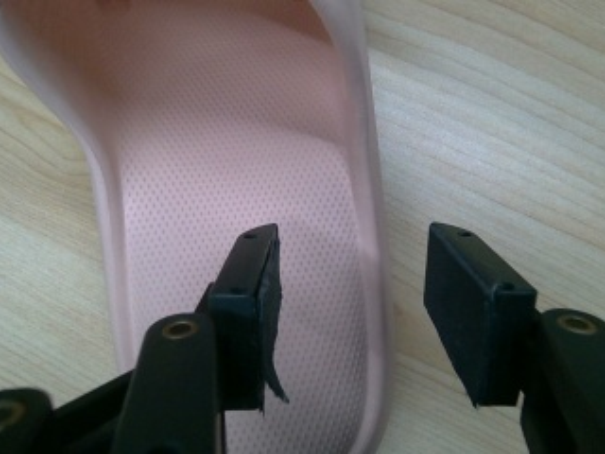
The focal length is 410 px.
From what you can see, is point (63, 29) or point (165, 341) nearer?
point (165, 341)

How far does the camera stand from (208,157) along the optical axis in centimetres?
12.9

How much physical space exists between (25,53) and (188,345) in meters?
0.080

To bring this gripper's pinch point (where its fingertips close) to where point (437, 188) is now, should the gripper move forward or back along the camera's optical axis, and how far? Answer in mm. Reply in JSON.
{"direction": "forward", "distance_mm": 41}

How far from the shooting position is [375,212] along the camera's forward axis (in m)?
0.124

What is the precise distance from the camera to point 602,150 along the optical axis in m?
0.153

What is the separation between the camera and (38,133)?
0.158 m

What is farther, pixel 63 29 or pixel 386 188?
pixel 386 188

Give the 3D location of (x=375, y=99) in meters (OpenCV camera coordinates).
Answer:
(0.028, -0.049, 0.157)

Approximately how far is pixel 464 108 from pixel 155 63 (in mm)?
113

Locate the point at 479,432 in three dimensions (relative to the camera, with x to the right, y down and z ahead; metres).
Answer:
(0.063, 0.073, 0.142)

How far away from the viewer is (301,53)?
5.49 inches

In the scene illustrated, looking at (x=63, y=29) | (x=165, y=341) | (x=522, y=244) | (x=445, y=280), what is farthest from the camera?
(x=522, y=244)

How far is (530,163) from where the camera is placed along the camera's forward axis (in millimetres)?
153

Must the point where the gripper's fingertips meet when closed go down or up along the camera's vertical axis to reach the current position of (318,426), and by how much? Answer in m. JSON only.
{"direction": "down", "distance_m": 0.050}

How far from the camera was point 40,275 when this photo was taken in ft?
0.498

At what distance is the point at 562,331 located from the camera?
0.209ft

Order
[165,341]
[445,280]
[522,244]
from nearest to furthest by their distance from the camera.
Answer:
[165,341] → [445,280] → [522,244]

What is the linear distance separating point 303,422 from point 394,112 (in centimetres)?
11.3

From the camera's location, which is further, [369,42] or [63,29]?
[369,42]

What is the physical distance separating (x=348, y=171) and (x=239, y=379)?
0.240 ft

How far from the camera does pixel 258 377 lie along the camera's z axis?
73mm

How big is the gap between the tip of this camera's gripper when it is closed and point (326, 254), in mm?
13

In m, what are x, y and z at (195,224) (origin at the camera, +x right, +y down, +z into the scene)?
(-0.032, -0.001, 0.124)

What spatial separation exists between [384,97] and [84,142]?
0.343 ft

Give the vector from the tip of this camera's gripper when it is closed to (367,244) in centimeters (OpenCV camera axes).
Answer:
(0.6, -0.1, 1.2)

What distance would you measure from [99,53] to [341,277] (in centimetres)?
10.1
